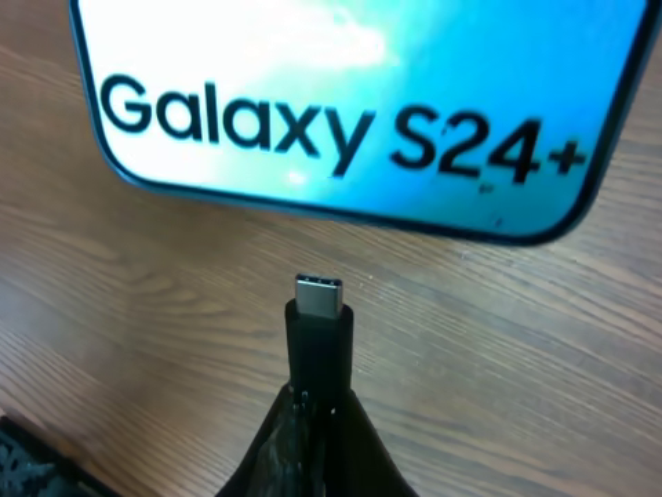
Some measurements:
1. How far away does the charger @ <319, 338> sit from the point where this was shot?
About 83 mm.
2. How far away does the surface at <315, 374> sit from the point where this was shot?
About 86 mm.
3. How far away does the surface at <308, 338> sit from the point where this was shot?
About 84 mm.
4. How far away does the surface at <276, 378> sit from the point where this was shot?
About 402 mm.
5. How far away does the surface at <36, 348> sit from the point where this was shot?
About 469 mm.
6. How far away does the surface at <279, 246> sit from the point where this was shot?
About 417 mm.
